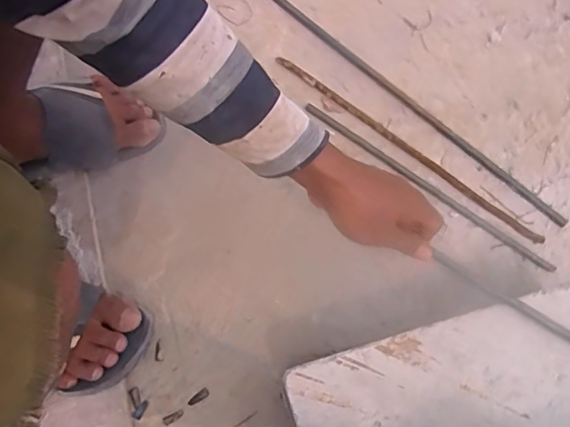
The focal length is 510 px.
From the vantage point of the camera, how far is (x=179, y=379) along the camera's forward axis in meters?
0.590

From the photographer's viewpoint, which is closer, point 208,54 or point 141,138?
point 208,54

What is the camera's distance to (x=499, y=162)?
2.239 feet

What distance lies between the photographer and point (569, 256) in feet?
2.099

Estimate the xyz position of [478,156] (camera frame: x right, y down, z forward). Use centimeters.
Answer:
(25.7, -7.6, 67.9)

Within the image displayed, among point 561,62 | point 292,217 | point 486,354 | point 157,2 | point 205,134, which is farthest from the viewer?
point 561,62

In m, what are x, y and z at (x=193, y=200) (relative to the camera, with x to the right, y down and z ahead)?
(-0.116, -0.016, 0.650)

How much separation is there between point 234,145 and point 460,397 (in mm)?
317

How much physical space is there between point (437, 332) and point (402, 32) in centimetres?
45.4

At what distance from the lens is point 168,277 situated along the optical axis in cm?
62.3

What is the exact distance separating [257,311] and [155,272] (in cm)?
13.4

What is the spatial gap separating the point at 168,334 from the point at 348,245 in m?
0.245

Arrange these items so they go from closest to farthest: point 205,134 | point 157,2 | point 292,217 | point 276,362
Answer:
point 157,2, point 205,134, point 276,362, point 292,217

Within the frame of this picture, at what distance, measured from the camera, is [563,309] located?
1.706 feet

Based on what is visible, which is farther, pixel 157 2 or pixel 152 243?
pixel 152 243

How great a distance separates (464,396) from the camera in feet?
1.596

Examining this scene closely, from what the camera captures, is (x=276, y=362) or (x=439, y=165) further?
(x=439, y=165)

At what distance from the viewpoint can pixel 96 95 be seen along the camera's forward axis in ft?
2.157

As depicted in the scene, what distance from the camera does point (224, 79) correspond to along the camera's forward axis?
39.7 cm

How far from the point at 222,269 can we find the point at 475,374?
1.001ft

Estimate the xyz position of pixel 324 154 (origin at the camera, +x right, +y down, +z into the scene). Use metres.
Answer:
(0.034, -0.051, 0.444)

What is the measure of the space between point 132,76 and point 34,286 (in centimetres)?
24.9

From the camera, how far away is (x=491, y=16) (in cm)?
75.7
